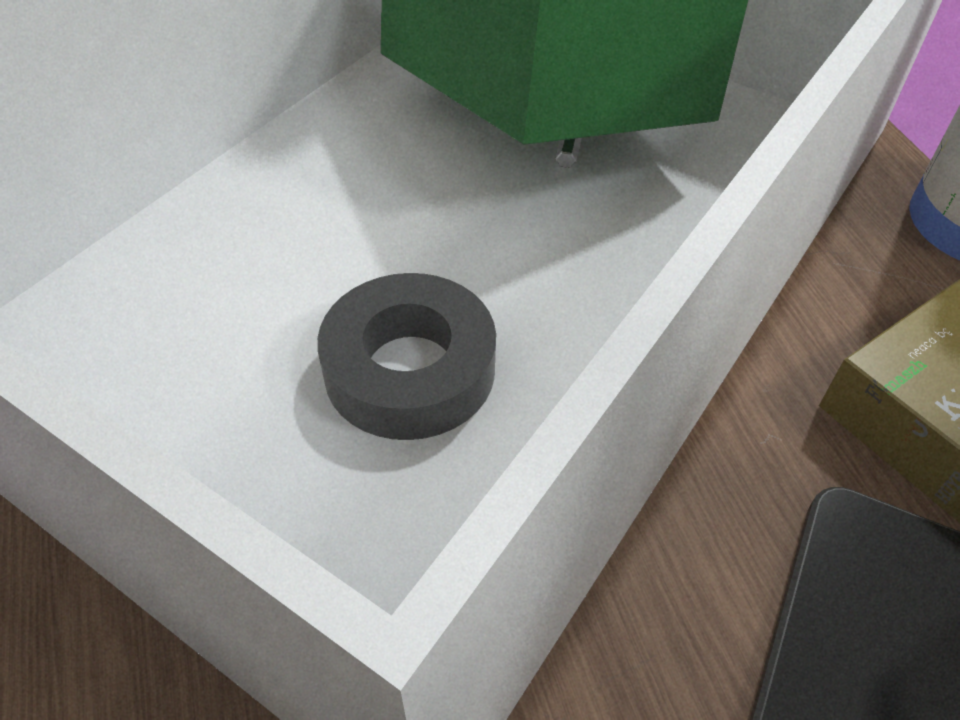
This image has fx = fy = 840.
Input: Looking at this photo, what's the depth of the surface at (194,552)?
Output: ~6 inches
Input: How do the surface at (346,565) and the surface at (58,450) compare, which is closer to the camera?
Output: the surface at (58,450)
Input: How much greater is the camera distance to the surface at (312,550) than to the surface at (704,287)?
Output: ~3 inches
Input: Estimate the camera's range to the surface at (849,606).
Output: ~10 inches
Input: camera to the surface at (475,453) distance pls
Output: ~12 inches
Input: In the actual world, the surface at (475,453) is how far from the surface at (704,287)?
Output: ~5 inches
